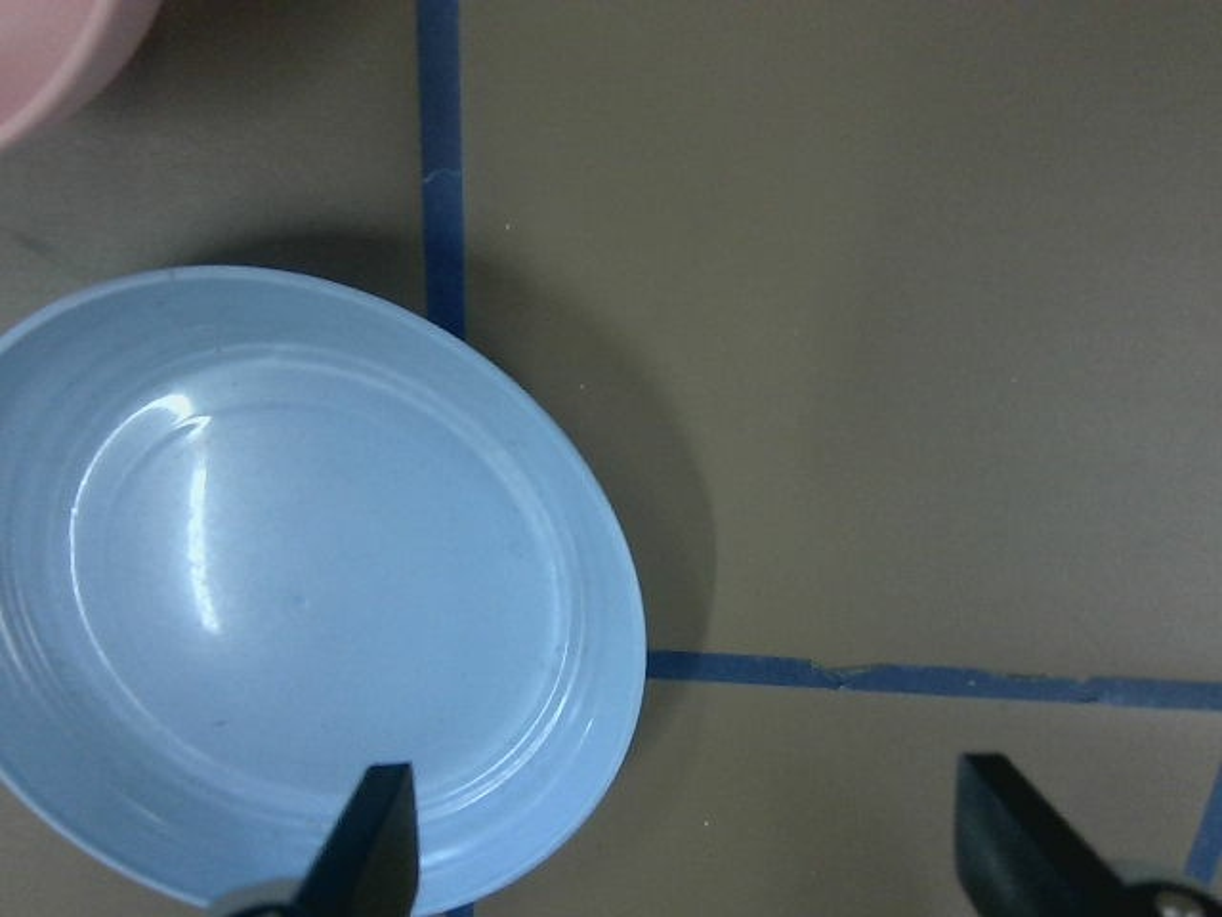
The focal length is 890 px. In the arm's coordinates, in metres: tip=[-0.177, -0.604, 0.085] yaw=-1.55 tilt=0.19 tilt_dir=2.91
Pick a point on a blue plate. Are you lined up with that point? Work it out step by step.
Blue plate: pixel (308, 553)
Where the gripper would land: (672, 568)
Gap right in the image ≈ -0.103 m
Gap up in the image ≈ 0.006 m
Image right, in the arm's axes = (cos(yaw), sin(yaw)) = (cos(-1.55), sin(-1.55)) = (0.021, -1.000)
Image up, in the arm's axes = (-sin(yaw), cos(yaw)) = (1.000, 0.021)
Move = gap right · image right + gap up · image up = -0.103 · (0.021, -1.000) + 0.006 · (1.000, 0.021) = (0.004, 0.103) m
Target = tip + move = (-0.177, -0.604) + (0.004, 0.103) = (-0.173, -0.501) m
Length of the move = √(0.004² + 0.103²) = 0.103 m
Lined up (within 0.02 m)? 0.103 ≥ 0.02, so no
